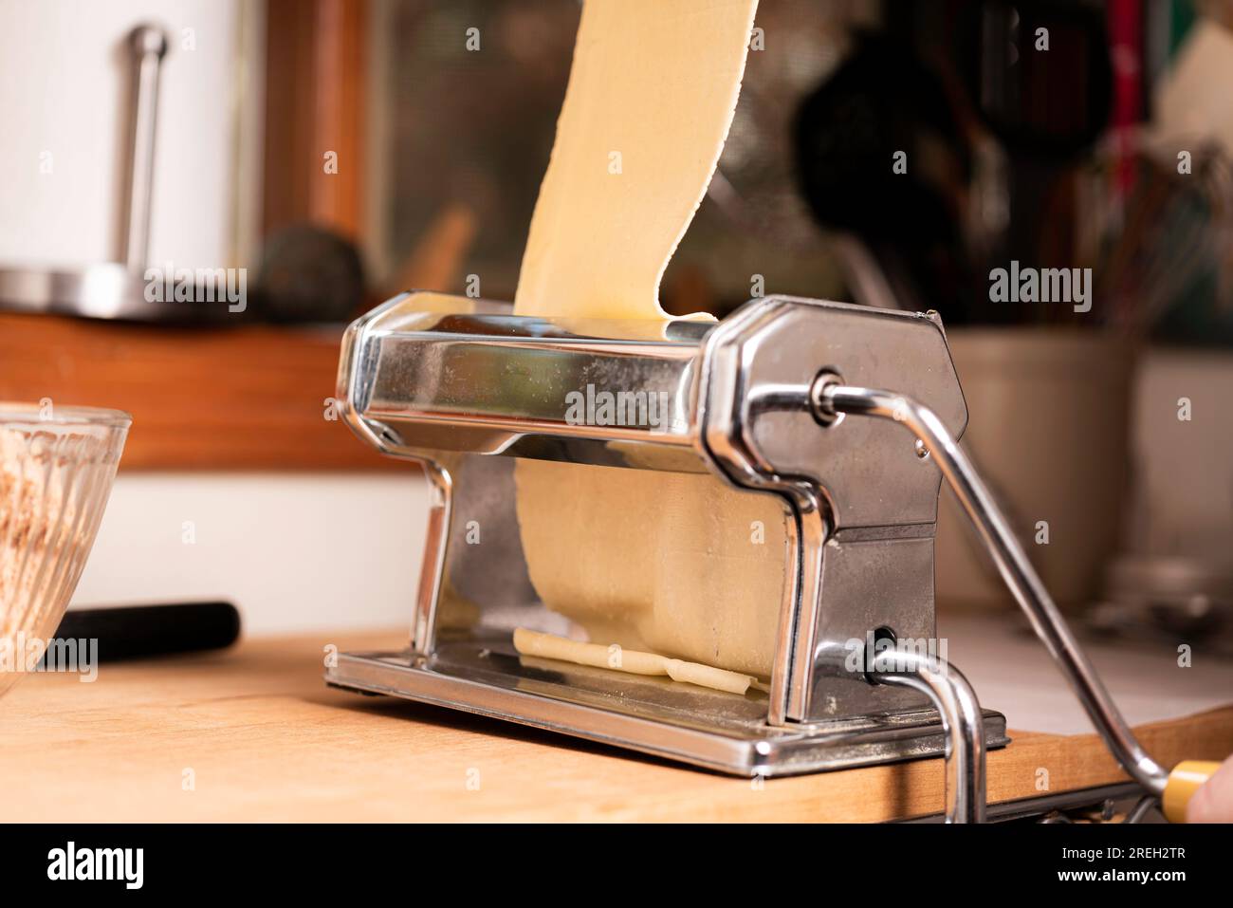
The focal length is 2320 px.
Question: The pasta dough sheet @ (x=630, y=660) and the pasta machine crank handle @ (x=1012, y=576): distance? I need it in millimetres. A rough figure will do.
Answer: 130 mm

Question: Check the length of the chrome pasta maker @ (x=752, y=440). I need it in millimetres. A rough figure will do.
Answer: 252 mm

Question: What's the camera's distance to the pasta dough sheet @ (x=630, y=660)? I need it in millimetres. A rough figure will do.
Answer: 699 mm

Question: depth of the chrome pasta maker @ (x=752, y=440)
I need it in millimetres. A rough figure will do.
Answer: 609 mm

